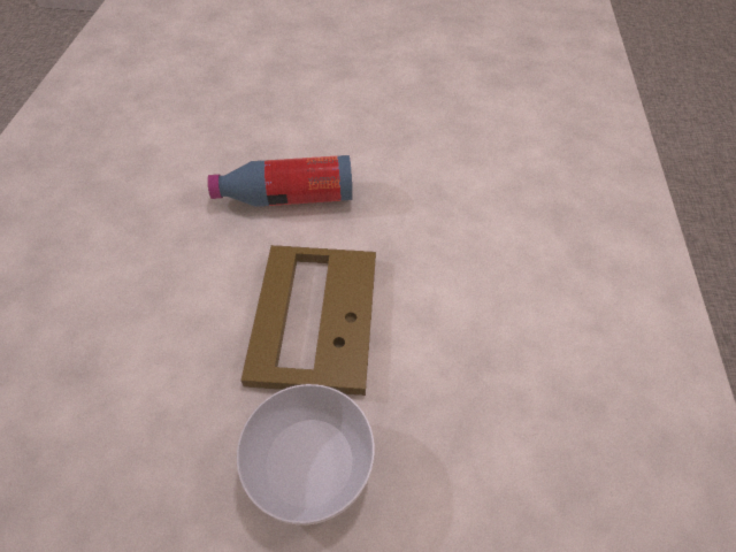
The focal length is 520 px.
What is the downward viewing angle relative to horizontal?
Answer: approx. 55 deg
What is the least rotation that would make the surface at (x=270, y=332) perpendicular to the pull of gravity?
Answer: approx. 0 deg
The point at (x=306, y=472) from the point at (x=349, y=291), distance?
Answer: approx. 19.6 centimeters
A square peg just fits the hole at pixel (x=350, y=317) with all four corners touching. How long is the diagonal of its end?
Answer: approx. 1.3 centimeters
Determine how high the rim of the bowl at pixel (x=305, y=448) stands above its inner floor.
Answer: approx. 4.1 centimeters
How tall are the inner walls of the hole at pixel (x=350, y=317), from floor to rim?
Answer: approx. 0.7 centimeters
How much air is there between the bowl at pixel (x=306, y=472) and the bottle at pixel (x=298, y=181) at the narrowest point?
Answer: approx. 25.8 centimeters
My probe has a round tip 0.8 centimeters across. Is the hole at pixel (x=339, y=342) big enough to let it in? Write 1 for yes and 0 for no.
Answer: 1
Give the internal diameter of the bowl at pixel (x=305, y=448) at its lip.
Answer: approx. 11.5 centimeters
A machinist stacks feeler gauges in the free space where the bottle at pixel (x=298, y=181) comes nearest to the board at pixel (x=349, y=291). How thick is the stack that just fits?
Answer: approx. 6.3 centimeters
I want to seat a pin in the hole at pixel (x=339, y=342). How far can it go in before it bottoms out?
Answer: approx. 1.2 centimeters
